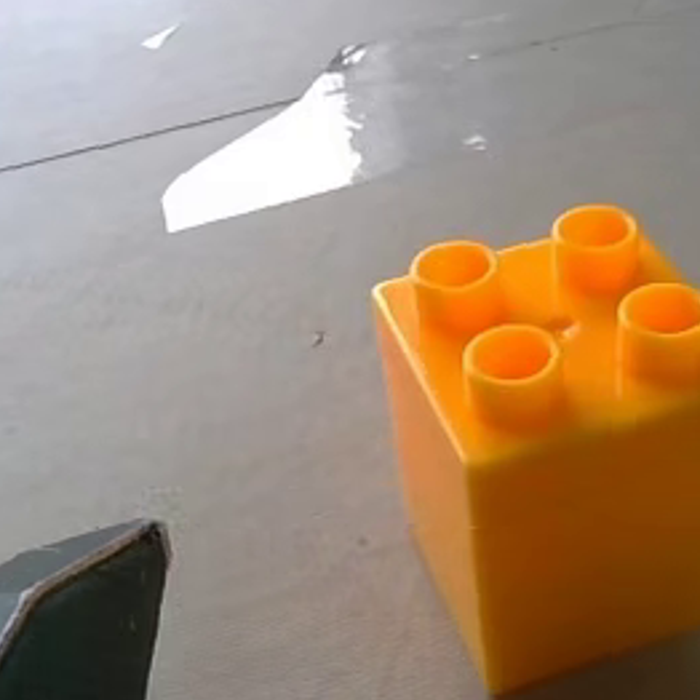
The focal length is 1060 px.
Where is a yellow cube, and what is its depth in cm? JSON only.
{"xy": [575, 394], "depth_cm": 10.5}
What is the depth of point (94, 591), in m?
0.08
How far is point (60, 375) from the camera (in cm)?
17.5
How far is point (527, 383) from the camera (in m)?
0.10
